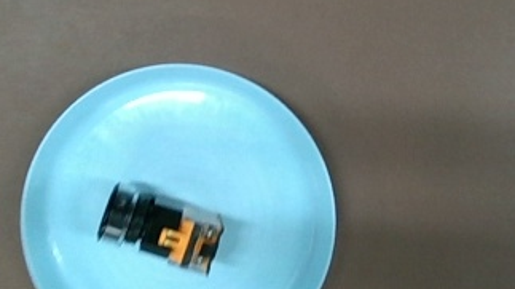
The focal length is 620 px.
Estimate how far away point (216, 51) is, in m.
0.381
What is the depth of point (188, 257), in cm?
34.7
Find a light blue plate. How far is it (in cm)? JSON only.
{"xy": [196, 133], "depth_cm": 37.5}
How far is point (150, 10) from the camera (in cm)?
38.1
